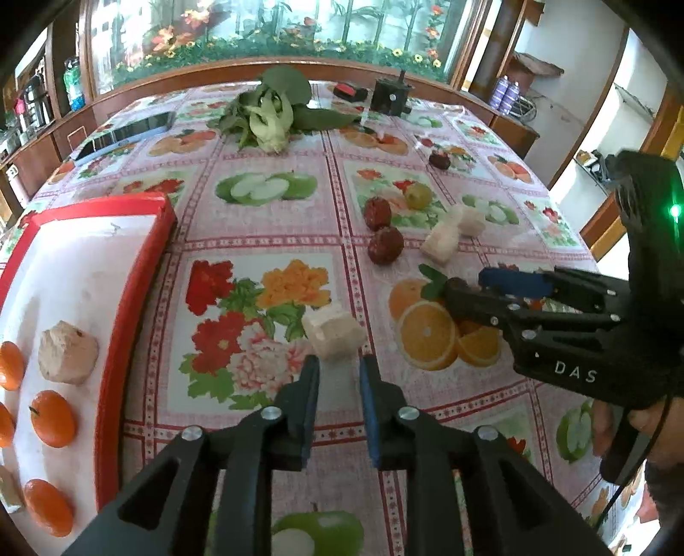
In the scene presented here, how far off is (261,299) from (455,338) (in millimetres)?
122

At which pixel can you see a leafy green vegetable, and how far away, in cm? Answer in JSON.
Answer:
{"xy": [269, 109], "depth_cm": 22.3}

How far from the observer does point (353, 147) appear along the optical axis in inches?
10.29

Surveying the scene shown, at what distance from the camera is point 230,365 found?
12.4 centimetres

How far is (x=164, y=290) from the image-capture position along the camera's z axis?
0.138 meters

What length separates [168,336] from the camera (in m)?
0.124

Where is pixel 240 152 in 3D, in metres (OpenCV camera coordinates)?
(-0.100, -0.146, 0.228)

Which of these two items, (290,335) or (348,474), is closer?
(348,474)

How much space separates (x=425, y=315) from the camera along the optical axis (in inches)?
6.33

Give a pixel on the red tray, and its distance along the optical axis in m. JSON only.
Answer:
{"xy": [128, 291], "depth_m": 0.102}

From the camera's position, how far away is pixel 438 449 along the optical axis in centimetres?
5.8

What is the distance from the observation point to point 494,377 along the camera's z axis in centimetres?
14.5

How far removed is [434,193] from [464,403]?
0.199 meters

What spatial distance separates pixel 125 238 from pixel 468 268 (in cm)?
27.2

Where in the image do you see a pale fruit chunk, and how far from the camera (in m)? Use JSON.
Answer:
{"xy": [334, 332], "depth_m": 0.121}

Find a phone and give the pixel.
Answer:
(124, 136)

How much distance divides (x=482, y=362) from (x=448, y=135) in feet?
1.246

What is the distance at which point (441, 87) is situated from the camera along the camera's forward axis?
89.8 cm

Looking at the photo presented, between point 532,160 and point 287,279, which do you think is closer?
point 287,279

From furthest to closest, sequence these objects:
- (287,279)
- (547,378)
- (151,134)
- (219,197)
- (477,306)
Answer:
(151,134)
(219,197)
(287,279)
(477,306)
(547,378)

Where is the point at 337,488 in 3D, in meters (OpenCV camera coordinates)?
(0.000, 0.092, 0.100)
